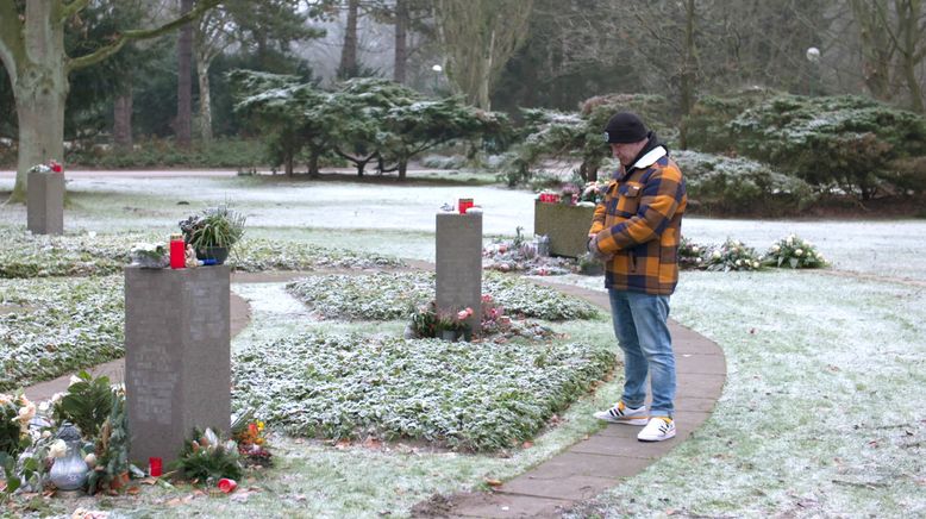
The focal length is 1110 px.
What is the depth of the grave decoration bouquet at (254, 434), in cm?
480.5
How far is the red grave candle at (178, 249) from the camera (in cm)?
443.0
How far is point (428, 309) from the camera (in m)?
8.117
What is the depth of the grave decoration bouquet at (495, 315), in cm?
833.6
